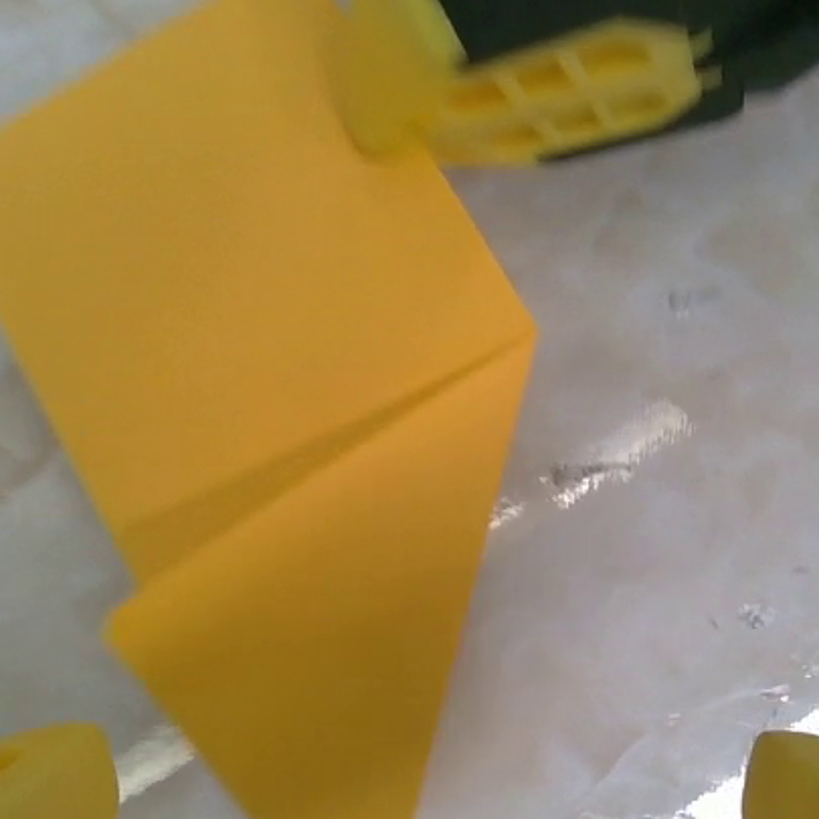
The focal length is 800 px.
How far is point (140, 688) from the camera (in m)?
0.179
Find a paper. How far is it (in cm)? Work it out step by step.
Position in the image: (267, 328)
Edges: (134, 571), (530, 331)
Size in pixels = √((530 - 134)² + (571 - 331)²) = 463 px
Real size ≈ 9.1 cm
Distance = focal length × real size / size in pixels = 800 × 9.1 / 463 = 15.7 cm
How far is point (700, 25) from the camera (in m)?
0.122
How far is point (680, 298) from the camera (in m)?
0.196
